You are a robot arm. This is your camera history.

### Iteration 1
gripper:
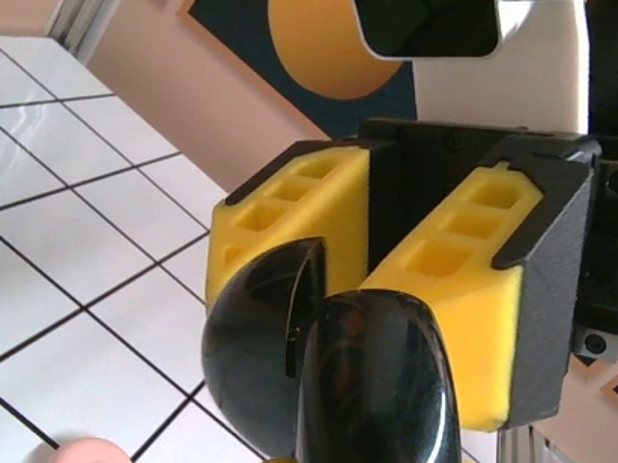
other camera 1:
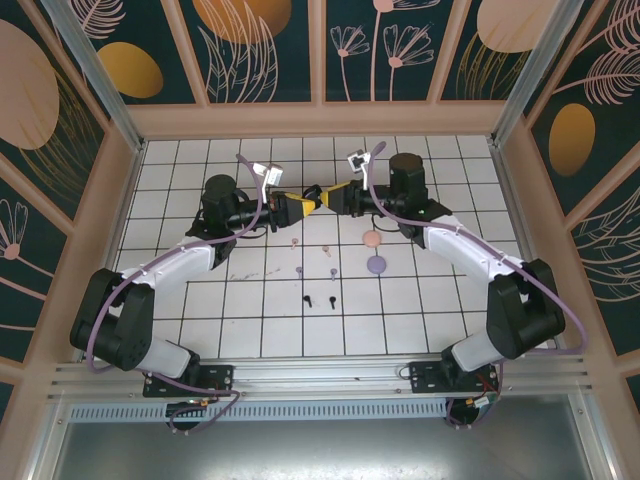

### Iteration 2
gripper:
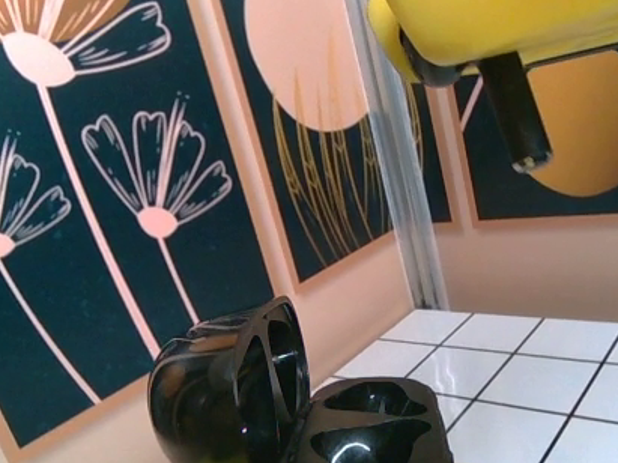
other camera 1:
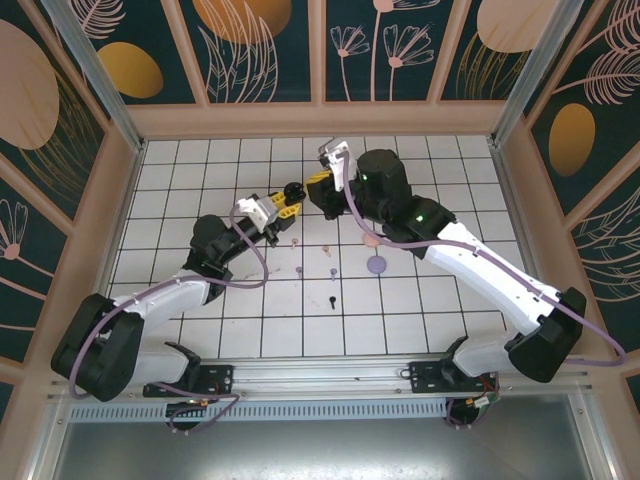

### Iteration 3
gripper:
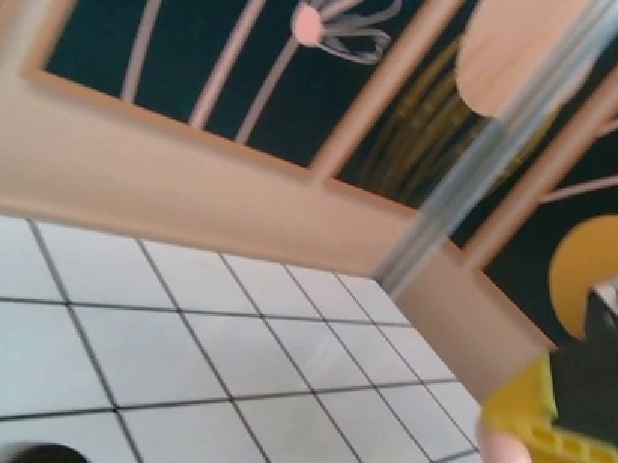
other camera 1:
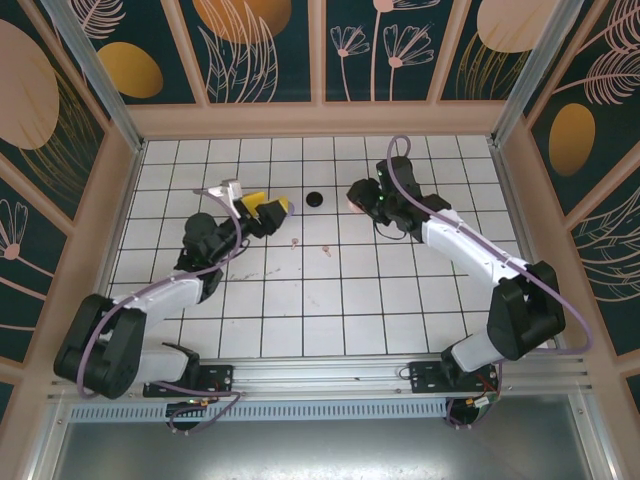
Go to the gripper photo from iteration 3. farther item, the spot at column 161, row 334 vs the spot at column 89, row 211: the spot at column 89, row 211
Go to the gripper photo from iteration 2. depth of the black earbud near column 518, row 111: 9 centimeters
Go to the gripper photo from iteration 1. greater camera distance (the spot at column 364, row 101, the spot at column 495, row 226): the spot at column 364, row 101
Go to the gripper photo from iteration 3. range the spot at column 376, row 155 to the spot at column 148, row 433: 46 centimeters
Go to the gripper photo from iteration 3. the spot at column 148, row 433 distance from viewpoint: 39 centimeters
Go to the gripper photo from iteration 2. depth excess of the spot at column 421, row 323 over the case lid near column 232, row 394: 73 centimeters
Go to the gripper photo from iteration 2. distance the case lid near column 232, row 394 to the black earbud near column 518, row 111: 6 centimeters
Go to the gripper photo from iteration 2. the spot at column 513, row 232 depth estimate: 79 centimeters
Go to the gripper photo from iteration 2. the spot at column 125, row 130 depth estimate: 59 centimeters
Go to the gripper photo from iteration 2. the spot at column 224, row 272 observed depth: 66 centimeters
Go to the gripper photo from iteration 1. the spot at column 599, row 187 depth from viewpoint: 15 centimeters
